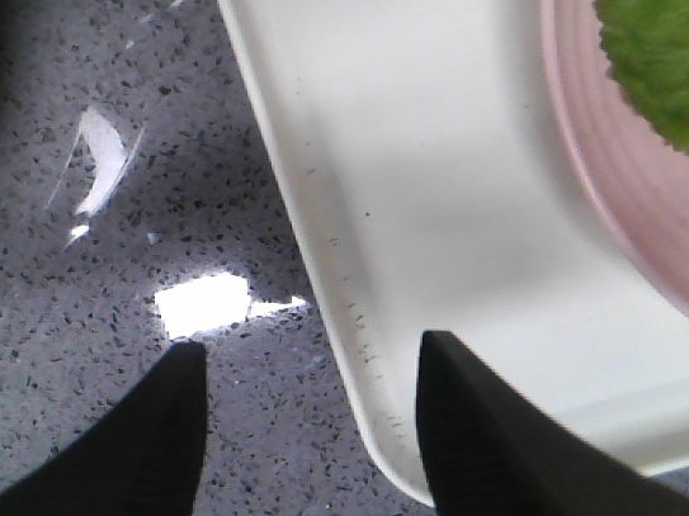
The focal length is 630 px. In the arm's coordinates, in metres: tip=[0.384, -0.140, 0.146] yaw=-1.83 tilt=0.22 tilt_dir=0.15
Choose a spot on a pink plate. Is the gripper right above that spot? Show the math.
Pink plate: at (662, 208)
Going straight down, the gripper lands at: (320, 293)
Offset right in the picture ~ 0.090 m
Offset up in the picture ~ 0.026 m
Picture right, in the arm's axes = (cos(yaw), sin(yaw)) = (cos(-1.83), sin(-1.83)) = (-0.256, -0.967)
Picture up, in the arm's axes = (-sin(yaw), cos(yaw)) = (0.967, -0.256)
Move = offset right * picture right + offset up * picture up = 0.090 * (-0.256, -0.967) + 0.026 * (0.967, -0.256) = (0.002, -0.094) m
Goal = tip + move = (0.384, -0.140) + (0.002, -0.094) = (0.386, -0.234) m
Distance to move = sqrt(0.002**2 + (-0.094)**2) = 0.094 m
Lined up (within 0.02 m)? 0.094 >= 0.02, so no
